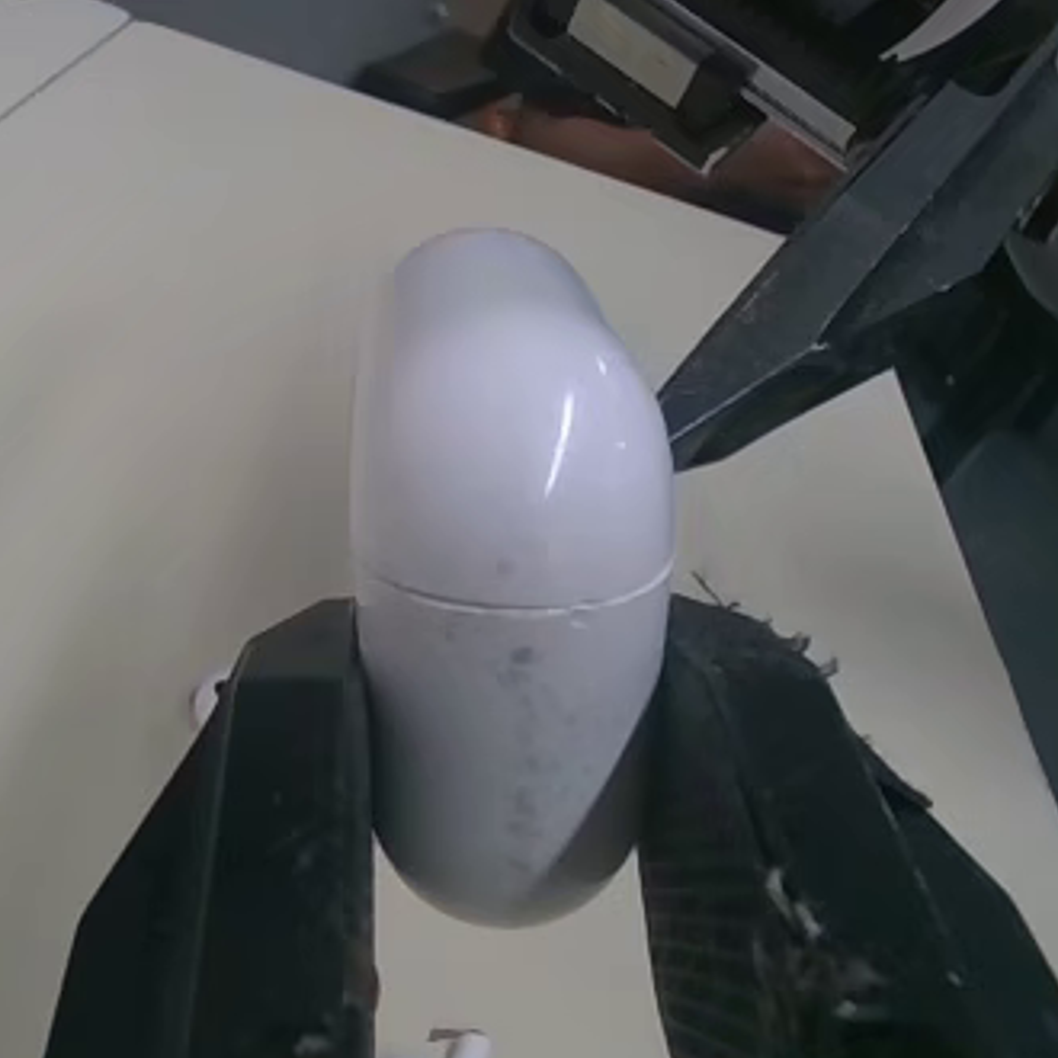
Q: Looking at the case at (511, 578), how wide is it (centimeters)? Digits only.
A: 2.0
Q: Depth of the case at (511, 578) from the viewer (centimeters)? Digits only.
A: 7.3
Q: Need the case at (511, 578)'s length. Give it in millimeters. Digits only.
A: 48
